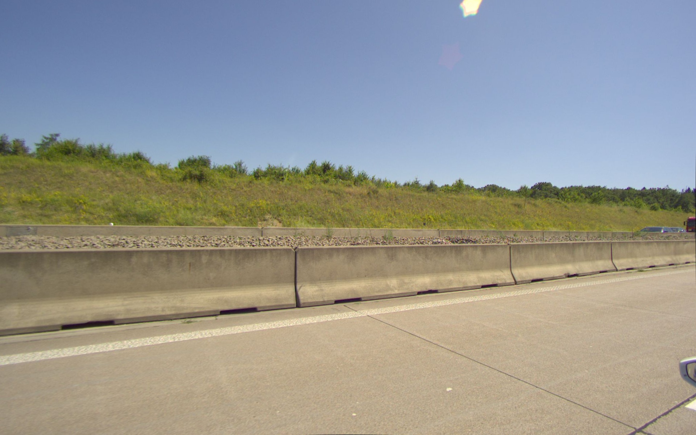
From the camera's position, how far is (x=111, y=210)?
2525cm

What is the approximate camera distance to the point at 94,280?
5017mm

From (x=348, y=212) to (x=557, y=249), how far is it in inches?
1033

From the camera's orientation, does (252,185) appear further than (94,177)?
Yes

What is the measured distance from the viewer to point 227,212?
97.4ft

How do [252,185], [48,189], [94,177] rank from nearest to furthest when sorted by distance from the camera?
[48,189] < [94,177] < [252,185]

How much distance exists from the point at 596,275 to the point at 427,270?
6.26 m

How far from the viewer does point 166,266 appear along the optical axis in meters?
5.46

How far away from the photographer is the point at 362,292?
273 inches

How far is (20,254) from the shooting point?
4682 millimetres

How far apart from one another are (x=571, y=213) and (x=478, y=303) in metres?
66.8

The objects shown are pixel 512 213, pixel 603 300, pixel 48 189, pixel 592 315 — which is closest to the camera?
pixel 592 315

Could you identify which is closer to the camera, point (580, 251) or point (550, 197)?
point (580, 251)

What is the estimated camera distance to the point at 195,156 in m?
50.5

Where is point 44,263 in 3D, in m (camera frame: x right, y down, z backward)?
(-4.09, 0.56, -4.77)

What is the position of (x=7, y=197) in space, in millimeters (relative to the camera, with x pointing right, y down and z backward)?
(-22068, -1417, -22937)

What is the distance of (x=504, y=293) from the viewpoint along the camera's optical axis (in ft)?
25.5

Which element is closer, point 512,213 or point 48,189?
point 48,189

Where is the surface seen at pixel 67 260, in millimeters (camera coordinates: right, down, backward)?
(-3858, 530, -4867)

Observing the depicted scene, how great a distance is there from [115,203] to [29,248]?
2425 cm

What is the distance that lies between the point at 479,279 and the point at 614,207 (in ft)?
294

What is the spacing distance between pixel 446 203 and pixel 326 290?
1640 inches

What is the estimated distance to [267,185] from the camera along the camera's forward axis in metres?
35.2
